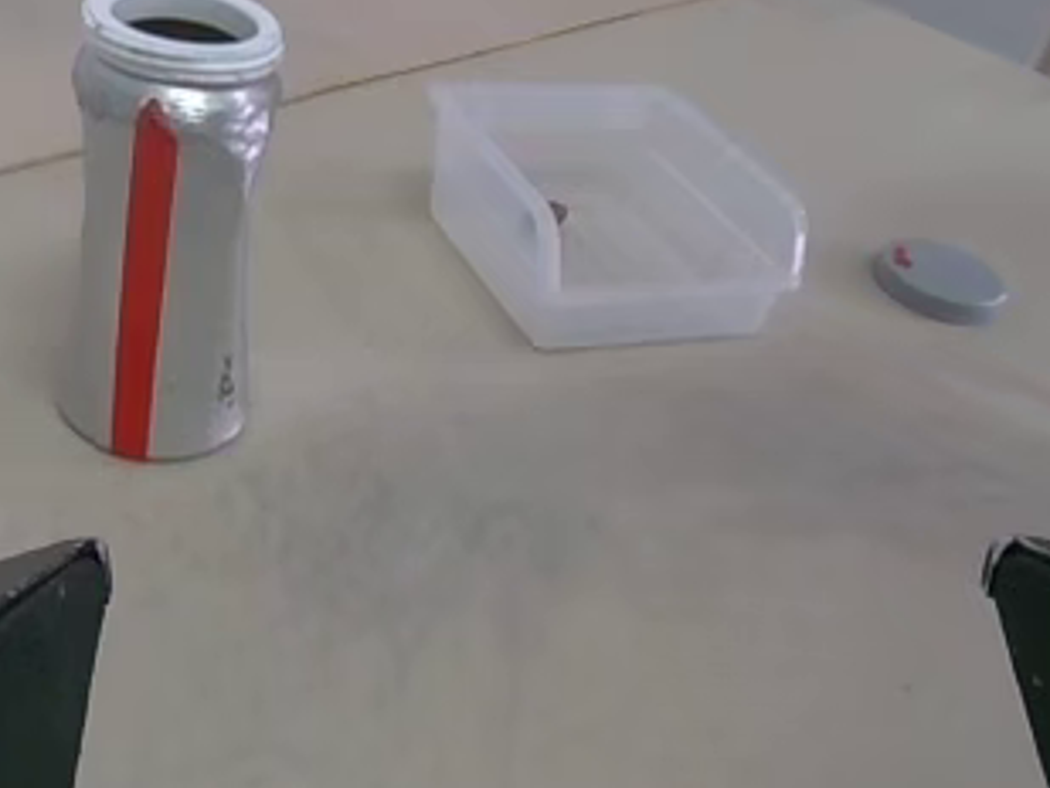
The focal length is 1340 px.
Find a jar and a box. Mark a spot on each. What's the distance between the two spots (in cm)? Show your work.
Jar: at (164, 219), depth ≈ 30.3 cm
Box: at (620, 215), depth ≈ 49.3 cm
Difference in the image plane ≈ 14.0 cm
Depth difference = 49.3 - 30.3 = 19.0 cm
Distance = sqrt(difference in the image plane^2 + depth difference^2) = sqrt(14.0^2 + 19.0^2) = 23.6 cm
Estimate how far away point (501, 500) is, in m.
0.351
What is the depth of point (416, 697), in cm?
29.0
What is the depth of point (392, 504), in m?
0.341
